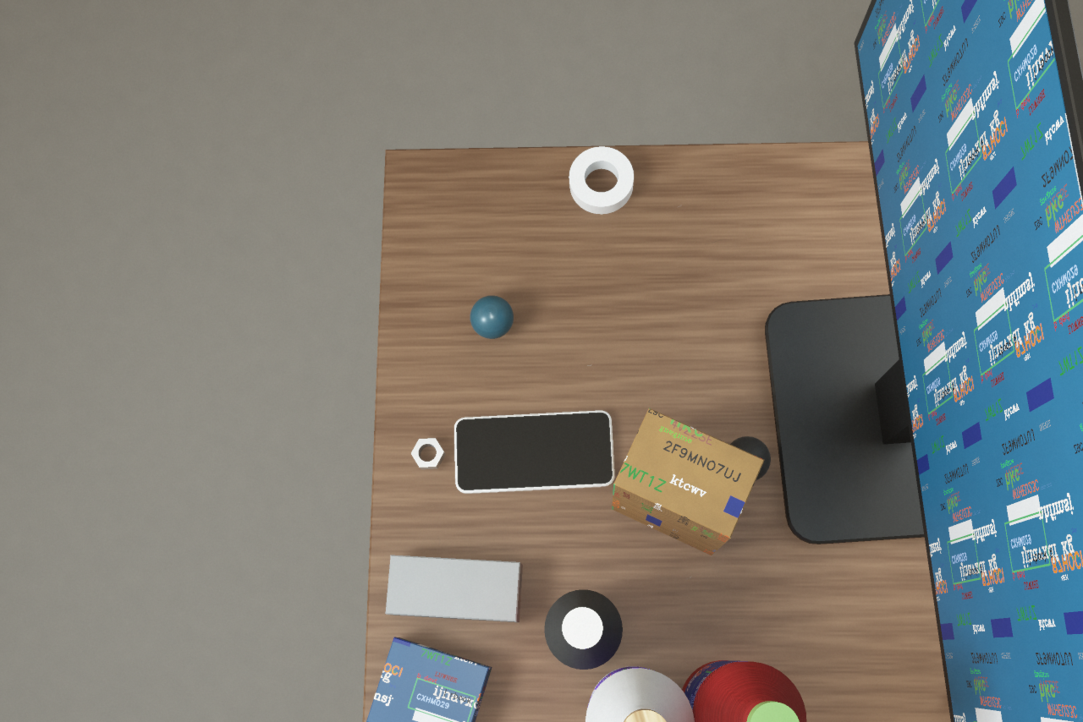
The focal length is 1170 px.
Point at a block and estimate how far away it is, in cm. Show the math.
Location: (454, 588)
Edge pixels: (389, 584), (520, 592)
Apparent span = √((520 - 389)² + (592 - 584)²) = 131 px
True span ≈ 11.3 cm
Distance from the camera = focal length × true span / apparent span = 1170 × 11.3 / 131 = 100.9 cm
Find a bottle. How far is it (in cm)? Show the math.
Location: (583, 629)
Edge pixels: (556, 602), (611, 657)
Apparent span = √((611 - 556)² + (657 - 602)²) = 78 px
True span ≈ 6.0 cm
Distance from the camera = focal length × true span / apparent span = 1170 × 6.0 / 78 = 90.0 cm
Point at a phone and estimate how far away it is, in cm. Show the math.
Location: (534, 451)
Edge pixels: (455, 456), (613, 448)
Apparent span = √((613 - 455)² + (456 - 448)²) = 158 px
True span ≈ 14.1 cm
Distance from the camera = focal length × true span / apparent span = 1170 × 14.1 / 158 = 104.4 cm
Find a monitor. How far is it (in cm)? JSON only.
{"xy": [964, 347], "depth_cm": 76.2}
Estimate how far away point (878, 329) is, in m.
1.054
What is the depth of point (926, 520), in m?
0.875
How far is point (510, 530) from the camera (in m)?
1.036
